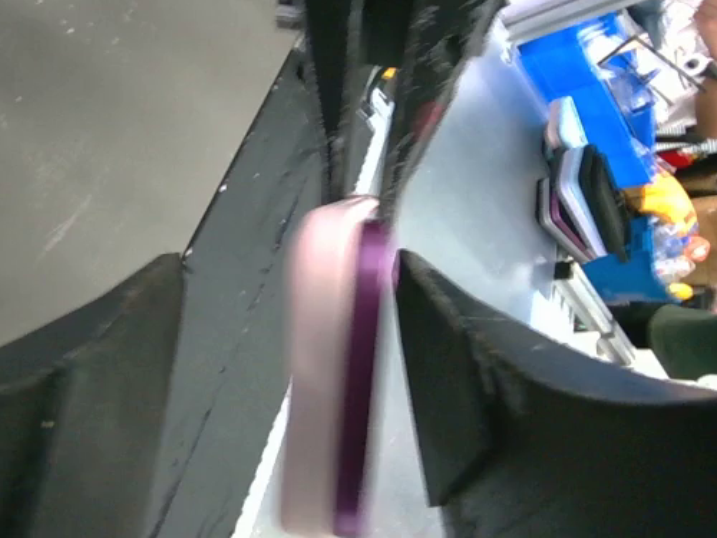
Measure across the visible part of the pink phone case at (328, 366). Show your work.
True span ≈ 1.8 cm
Opposite edges: (290, 366), (373, 368)
Span in the image = sqrt((373 - 290)^2 + (368 - 366)^2) = 83 px
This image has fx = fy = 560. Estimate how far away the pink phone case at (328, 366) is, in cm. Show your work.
Depth = focal length * true span / span in the image = 560 * 1.8 / 83 = 12.1 cm
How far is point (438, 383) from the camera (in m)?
0.10
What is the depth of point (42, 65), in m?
0.31
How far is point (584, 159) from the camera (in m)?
0.73
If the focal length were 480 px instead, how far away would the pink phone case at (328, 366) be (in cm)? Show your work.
Depth = focal length * true span / span in the image = 480 * 1.8 / 83 = 10.4 cm
